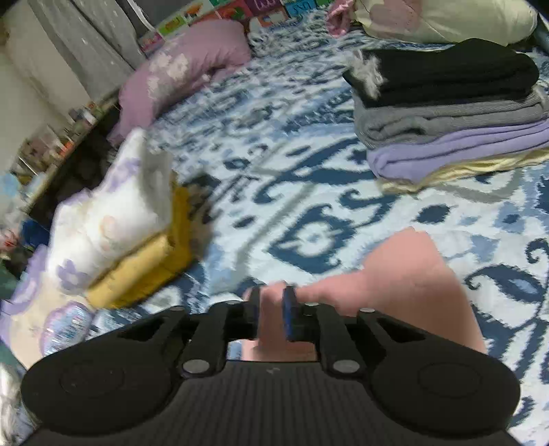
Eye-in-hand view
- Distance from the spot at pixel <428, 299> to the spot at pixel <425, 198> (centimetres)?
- Approximately 12 cm.
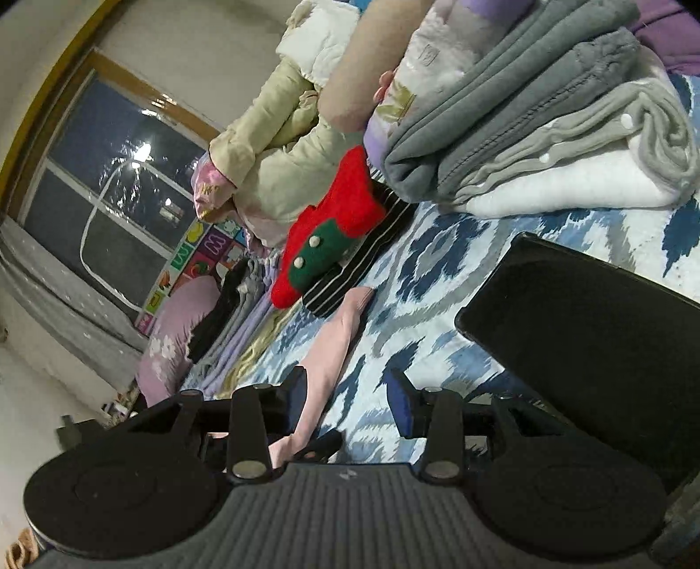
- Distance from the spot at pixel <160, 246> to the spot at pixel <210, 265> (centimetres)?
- Approximately 34 cm.
